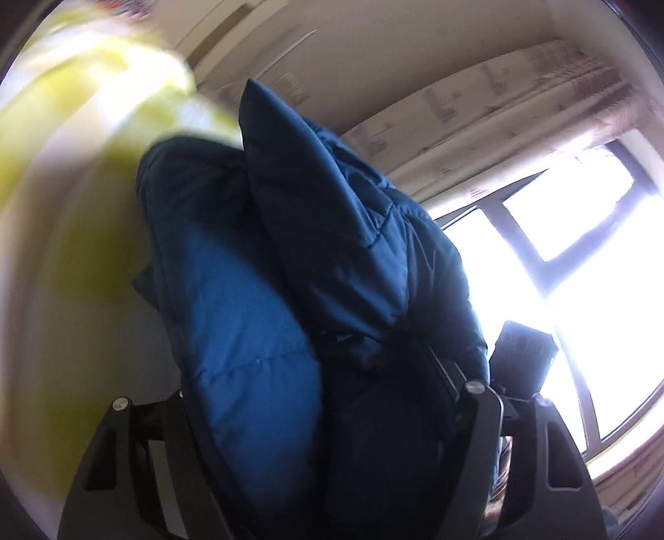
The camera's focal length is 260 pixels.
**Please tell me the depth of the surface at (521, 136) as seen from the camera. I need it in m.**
It's 0.62 m away.

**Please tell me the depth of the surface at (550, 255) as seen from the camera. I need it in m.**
It's 0.81 m away.

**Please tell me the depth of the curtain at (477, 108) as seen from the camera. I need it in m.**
It's 0.79 m away.

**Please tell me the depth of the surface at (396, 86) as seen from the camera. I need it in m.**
It's 0.96 m away.

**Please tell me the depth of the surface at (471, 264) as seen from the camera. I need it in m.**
It's 1.04 m away.

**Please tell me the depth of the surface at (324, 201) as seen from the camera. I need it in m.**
It's 0.09 m away.

